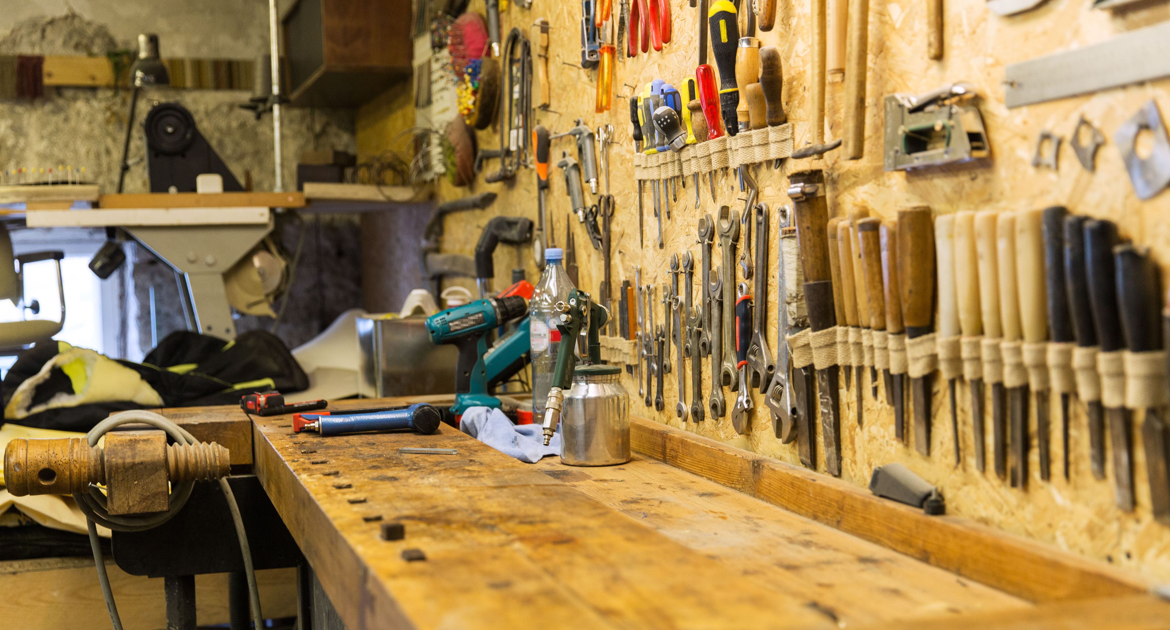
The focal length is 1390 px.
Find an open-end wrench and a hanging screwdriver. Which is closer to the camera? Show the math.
Open-end wrench: pixel (780, 374), depth ≈ 179.4 cm
Hanging screwdriver: pixel (638, 149), depth ≈ 220.5 cm
Compare the depths: 179.4 < 220.5
Closer: open-end wrench
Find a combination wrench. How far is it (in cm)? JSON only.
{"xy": [729, 292], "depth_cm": 191.2}
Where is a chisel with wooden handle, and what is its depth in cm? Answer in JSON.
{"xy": [819, 297], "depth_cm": 168.9}
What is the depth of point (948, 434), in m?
1.554
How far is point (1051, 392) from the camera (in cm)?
143.4
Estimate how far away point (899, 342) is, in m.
1.580
